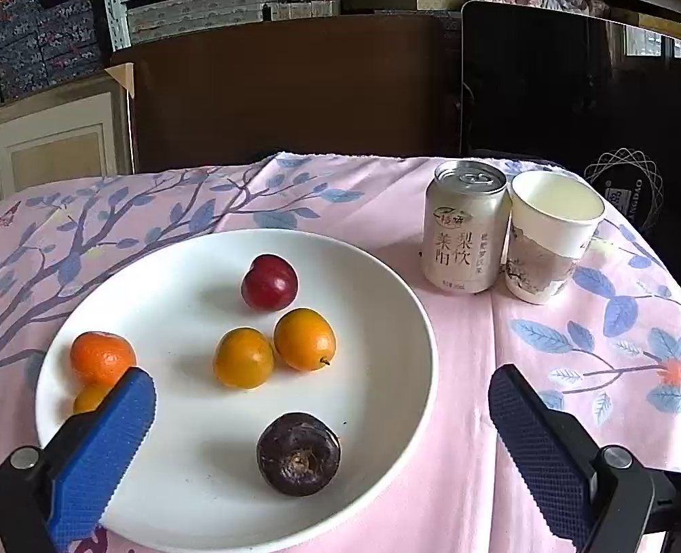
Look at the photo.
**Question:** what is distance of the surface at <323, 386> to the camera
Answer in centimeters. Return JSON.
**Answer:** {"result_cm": 25}

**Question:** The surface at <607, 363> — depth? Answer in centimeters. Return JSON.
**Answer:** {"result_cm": 24}

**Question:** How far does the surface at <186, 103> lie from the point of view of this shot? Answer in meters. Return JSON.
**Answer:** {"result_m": 0.98}

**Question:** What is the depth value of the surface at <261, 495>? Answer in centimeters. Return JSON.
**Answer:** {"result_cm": 20}

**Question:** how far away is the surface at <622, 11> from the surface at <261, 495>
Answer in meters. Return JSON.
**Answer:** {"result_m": 1.31}

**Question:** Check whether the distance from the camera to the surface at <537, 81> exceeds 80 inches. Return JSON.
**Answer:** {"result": false}

